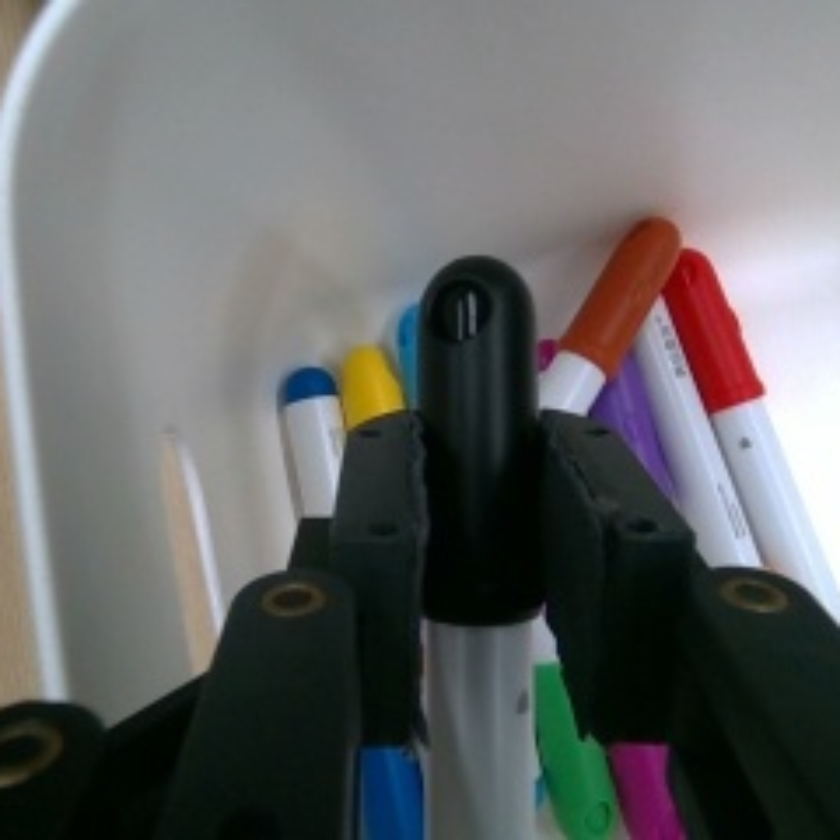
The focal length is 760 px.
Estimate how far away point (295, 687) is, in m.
0.06
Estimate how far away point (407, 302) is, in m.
0.21
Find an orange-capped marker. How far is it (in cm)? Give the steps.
Location: (596, 341)
Edge pixels: (585, 302), (637, 332)
Span in the image = sqrt((637 - 585)^2 + (332 - 302)^2) = 60 px
Actual span ≈ 1.5 cm
Distance = focal length * actual span / span in the image = 760 * 1.5 / 60 = 19.0 cm
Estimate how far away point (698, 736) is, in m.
0.07
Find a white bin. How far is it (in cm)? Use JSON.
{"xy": [267, 152], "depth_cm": 12.4}
